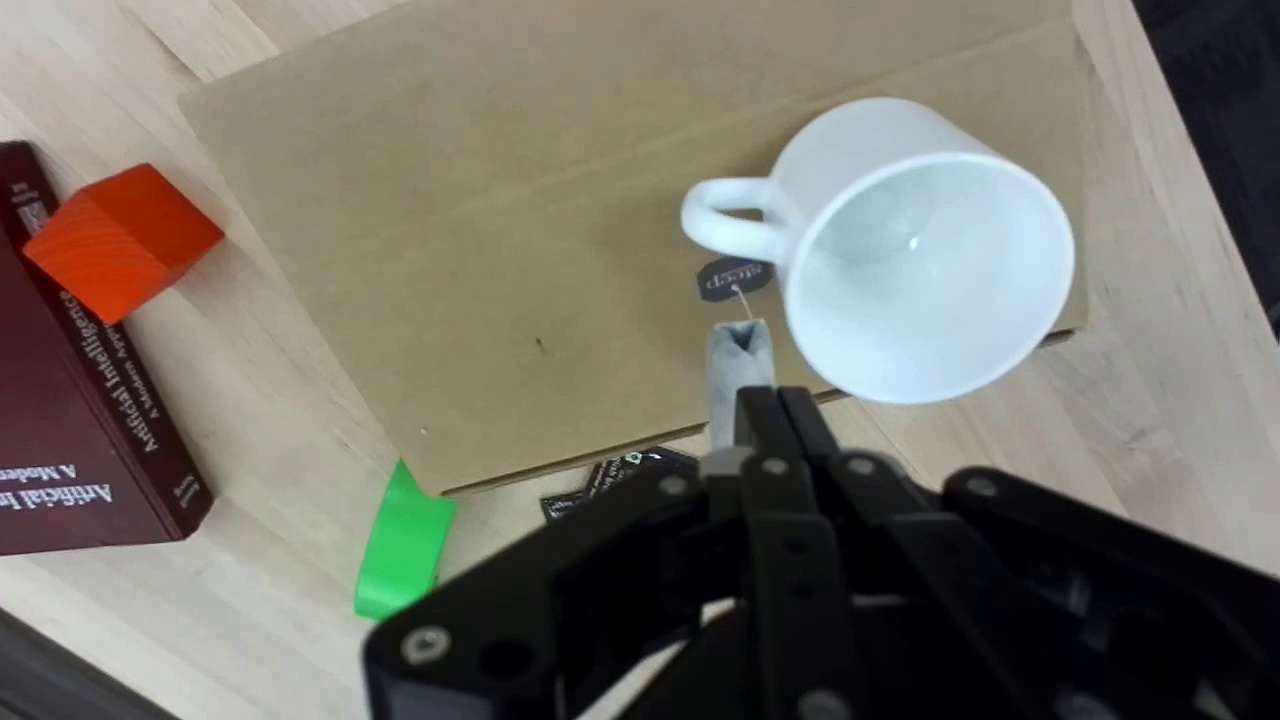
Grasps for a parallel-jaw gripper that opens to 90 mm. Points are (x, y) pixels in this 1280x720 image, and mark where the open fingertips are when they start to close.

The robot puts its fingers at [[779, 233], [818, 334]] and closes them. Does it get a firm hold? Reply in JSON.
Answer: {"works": false, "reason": "too_narrow"}

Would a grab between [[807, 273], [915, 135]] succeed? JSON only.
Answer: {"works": false, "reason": "too_narrow"}

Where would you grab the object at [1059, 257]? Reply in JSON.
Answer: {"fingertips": [[780, 304], [959, 100]]}

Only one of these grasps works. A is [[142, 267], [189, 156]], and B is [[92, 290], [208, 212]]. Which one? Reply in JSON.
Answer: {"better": "B", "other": "finger_hits_object"}

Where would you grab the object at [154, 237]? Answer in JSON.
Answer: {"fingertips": [[76, 165], [197, 303]]}

